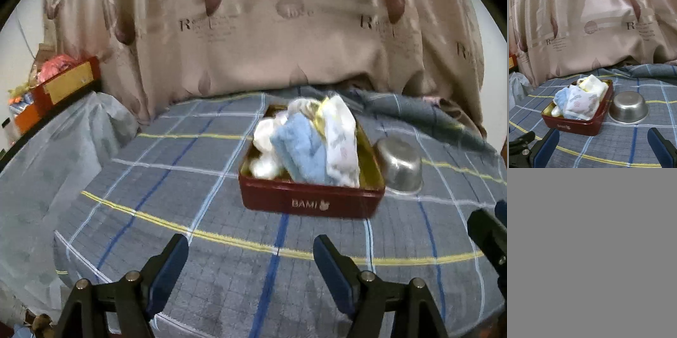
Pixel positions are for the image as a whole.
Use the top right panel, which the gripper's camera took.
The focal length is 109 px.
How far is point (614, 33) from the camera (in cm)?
48.5
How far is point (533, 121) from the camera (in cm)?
33.2
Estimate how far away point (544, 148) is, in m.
0.073
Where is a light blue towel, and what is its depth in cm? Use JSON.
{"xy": [560, 97], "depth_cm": 29.0}
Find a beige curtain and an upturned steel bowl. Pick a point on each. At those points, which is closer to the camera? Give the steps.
Beige curtain: at (604, 30), depth ≈ 49.0 cm
Upturned steel bowl: at (629, 108), depth ≈ 27.3 cm
Depths: 27.3 < 49.0
Closer: upturned steel bowl
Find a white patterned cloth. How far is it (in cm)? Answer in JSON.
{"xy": [581, 105], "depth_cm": 27.5}
